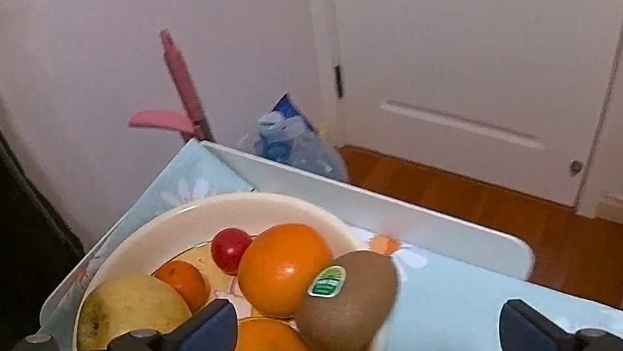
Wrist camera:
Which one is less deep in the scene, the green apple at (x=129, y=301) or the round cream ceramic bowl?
the green apple

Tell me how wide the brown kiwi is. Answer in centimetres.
~4.3 centimeters

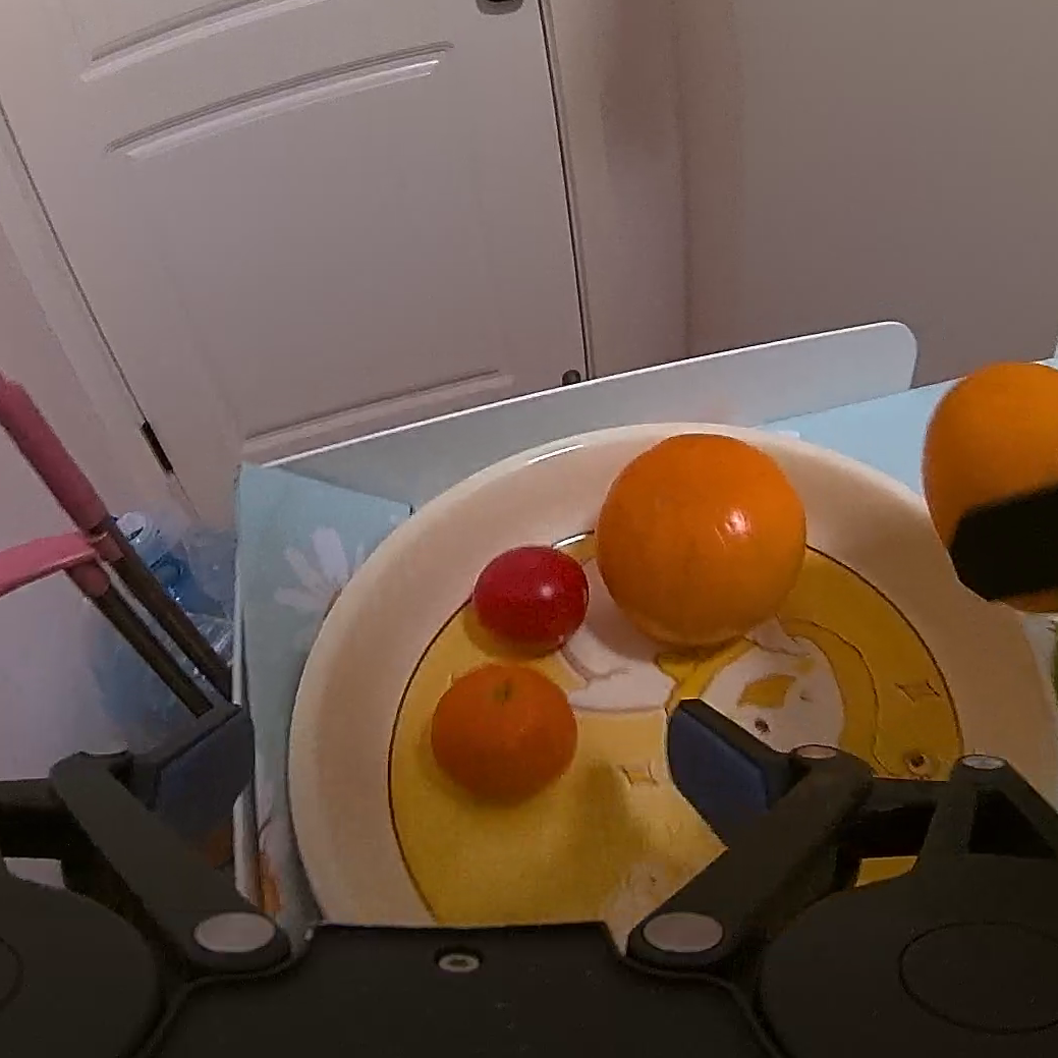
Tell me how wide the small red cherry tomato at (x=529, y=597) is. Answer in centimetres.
~3.2 centimeters

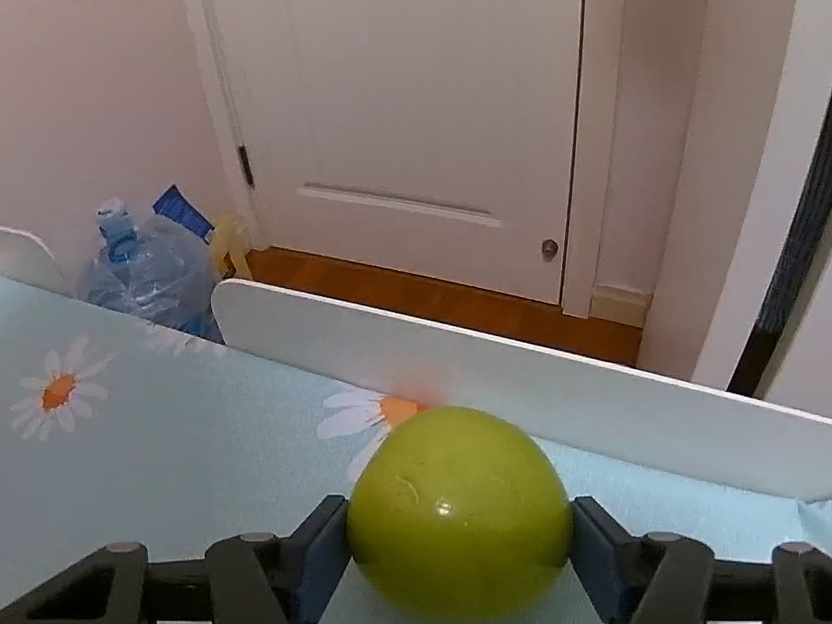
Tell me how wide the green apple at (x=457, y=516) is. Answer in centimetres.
~4.8 centimeters

